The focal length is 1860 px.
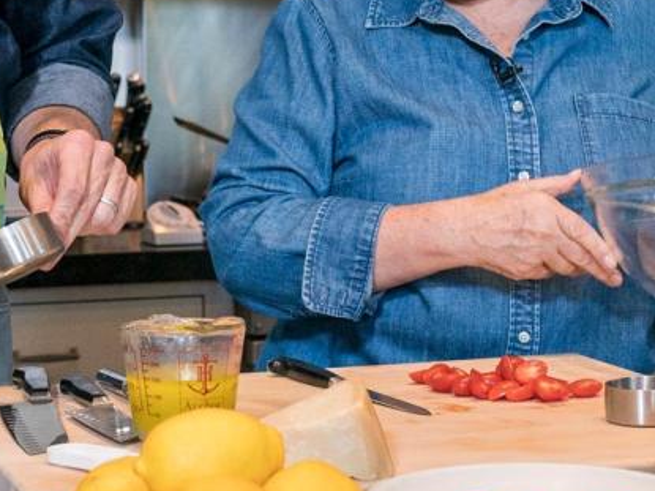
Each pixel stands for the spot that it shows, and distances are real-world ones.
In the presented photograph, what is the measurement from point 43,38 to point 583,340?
28.5 inches

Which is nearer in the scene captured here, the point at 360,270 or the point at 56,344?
the point at 360,270

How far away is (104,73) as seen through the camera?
2228 mm

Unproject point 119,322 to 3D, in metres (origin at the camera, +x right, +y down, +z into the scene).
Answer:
(-0.35, 0.13, 3.14)

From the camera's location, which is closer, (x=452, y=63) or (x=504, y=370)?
(x=504, y=370)

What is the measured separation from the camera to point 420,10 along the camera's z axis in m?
2.17

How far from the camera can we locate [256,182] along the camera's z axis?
6.87ft

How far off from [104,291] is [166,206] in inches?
9.7

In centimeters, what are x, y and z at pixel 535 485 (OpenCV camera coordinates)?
(15, 17, 135)

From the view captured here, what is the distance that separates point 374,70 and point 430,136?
0.33 feet

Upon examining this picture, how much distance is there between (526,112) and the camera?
7.09ft

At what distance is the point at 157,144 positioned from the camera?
12.1ft

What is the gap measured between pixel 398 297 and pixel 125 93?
1.74 m

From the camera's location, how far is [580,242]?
6.30ft

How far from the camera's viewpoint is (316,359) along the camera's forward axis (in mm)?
2130

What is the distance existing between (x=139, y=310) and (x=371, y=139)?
1118 mm

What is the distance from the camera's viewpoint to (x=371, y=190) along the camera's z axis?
2.12m

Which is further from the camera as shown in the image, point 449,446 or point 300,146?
point 300,146

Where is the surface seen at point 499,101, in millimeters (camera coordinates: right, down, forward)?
(201, -167, 2161)

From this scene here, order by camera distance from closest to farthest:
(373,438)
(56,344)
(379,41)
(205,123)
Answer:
1. (373,438)
2. (379,41)
3. (56,344)
4. (205,123)

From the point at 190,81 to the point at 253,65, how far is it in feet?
0.42

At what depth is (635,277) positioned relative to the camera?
1820 mm

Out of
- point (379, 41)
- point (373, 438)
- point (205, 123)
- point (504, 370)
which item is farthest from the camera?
point (205, 123)
